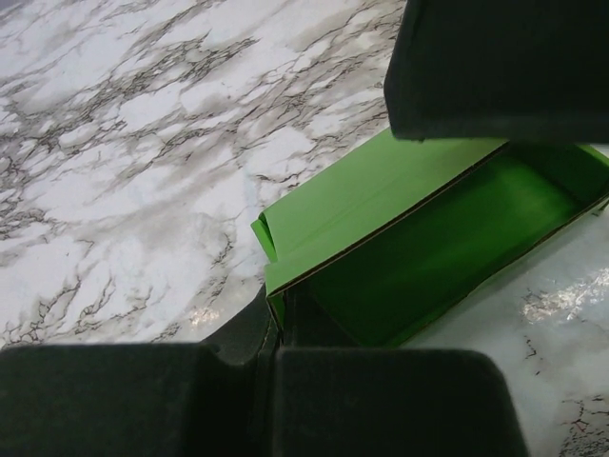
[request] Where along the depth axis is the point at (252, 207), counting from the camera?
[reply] 0.215 m
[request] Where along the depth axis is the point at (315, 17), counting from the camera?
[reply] 0.280 m
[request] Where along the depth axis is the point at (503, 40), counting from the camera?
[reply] 0.048 m
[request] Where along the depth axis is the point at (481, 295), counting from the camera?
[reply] 0.156 m
